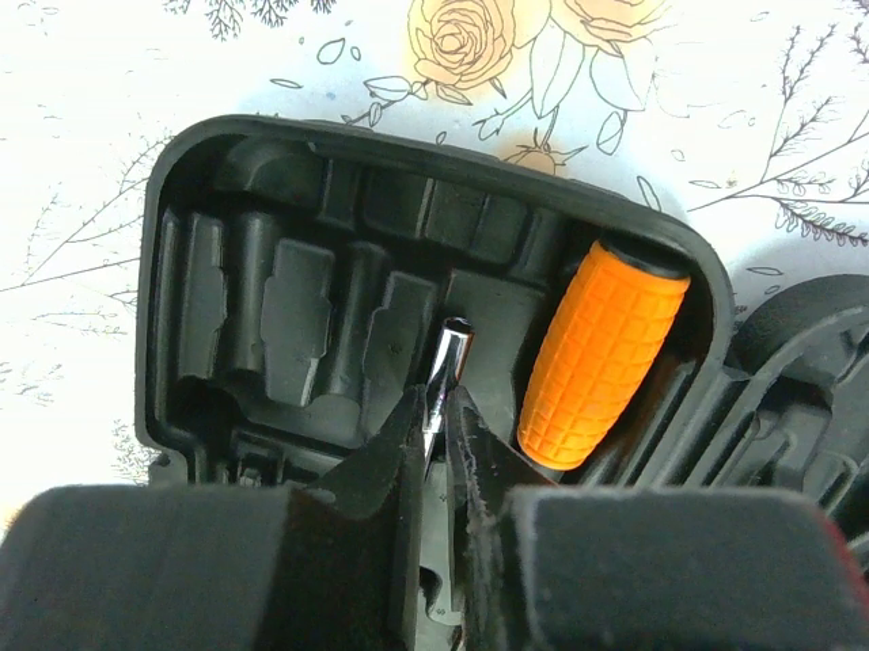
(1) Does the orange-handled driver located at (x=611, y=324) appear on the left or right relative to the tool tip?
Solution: Right, I think.
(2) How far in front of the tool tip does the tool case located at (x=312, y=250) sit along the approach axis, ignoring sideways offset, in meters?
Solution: Around 0.025 m to go.
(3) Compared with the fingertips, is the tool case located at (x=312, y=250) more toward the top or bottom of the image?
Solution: The tool case located at (x=312, y=250) is nearer the top of the image than the fingertips.
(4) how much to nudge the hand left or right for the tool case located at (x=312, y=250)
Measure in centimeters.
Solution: Probably 3.3 cm left.
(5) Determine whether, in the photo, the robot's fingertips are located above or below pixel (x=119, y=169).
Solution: The robot's fingertips appear below pixel (x=119, y=169) in the photo.
